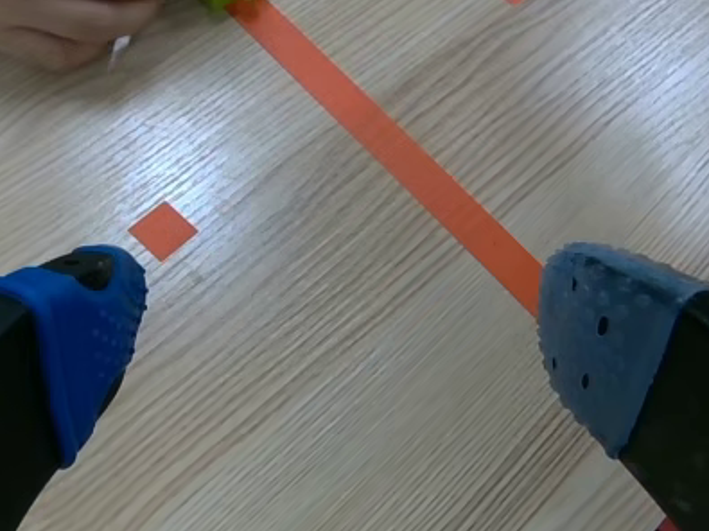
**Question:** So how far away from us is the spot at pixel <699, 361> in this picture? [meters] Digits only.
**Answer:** 0.095

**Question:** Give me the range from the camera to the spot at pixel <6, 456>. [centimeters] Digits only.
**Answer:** 8.8

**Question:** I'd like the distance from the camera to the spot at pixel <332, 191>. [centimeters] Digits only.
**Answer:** 29.6

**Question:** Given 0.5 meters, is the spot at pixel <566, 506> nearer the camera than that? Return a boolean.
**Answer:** true

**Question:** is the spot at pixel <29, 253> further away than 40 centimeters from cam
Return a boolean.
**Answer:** false

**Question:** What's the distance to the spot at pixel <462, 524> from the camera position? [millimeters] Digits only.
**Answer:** 260

